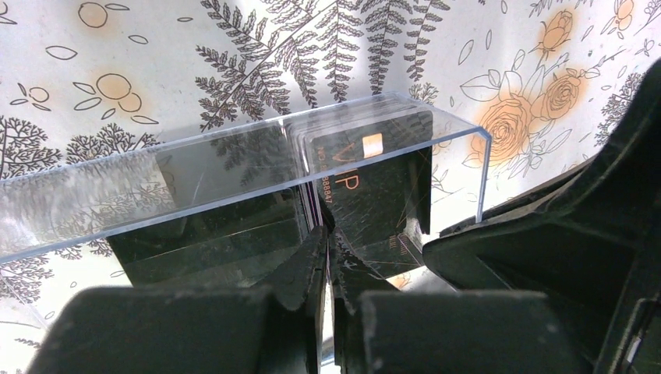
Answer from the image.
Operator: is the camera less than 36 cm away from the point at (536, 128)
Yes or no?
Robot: Yes
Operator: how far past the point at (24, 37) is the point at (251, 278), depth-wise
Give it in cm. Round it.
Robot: 6
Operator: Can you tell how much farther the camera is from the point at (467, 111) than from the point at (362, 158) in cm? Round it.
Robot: 6
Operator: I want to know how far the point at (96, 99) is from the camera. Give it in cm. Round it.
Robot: 13
